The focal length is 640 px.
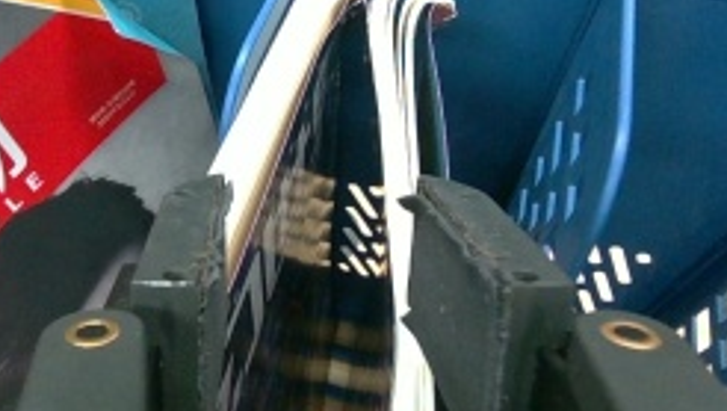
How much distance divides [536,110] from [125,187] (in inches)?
5.79

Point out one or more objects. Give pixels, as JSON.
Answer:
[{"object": "dark magazines", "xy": [314, 137]}]

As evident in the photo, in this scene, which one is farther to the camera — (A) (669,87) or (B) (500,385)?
(A) (669,87)

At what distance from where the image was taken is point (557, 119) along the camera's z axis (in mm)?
206

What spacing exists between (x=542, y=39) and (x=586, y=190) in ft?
0.24

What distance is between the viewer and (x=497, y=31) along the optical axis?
20.7cm

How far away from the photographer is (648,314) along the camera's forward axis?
0.32 meters

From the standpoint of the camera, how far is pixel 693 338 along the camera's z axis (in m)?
0.28

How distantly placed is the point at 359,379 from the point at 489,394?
0.32 metres

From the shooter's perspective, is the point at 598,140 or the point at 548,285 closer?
the point at 548,285

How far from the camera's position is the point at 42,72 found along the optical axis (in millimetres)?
176

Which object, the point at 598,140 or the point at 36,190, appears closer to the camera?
the point at 598,140

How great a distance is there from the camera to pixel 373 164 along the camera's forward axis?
0.28 meters

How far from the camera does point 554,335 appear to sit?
76mm

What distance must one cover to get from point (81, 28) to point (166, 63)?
40 mm

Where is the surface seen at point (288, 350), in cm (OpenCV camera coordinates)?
(-2.7, 5.0, 22.3)

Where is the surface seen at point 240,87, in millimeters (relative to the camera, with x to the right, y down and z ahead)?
(-28, -27, 141)

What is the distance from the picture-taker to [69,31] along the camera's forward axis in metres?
0.18
